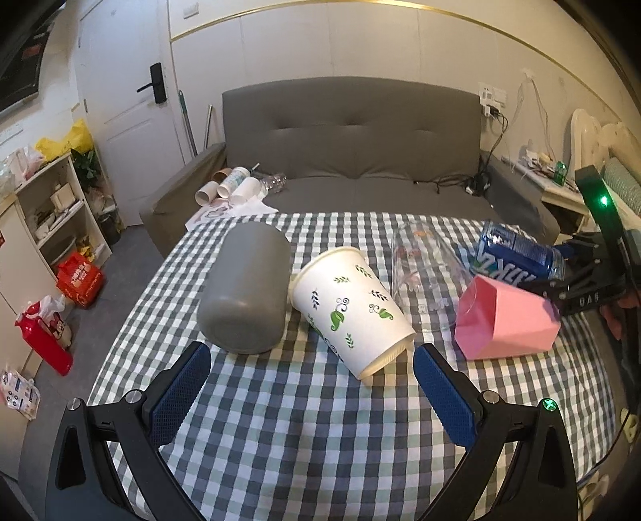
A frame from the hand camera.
Carrying the pink faceted cup at column 507, row 324 to the grey cup at column 246, row 292 means a horizontal move to the left in the frame.
To place the grey cup at column 246, row 292 at the white leaf-print paper cup at column 352, row 309, the robot would have to move it horizontally to the right in the image.
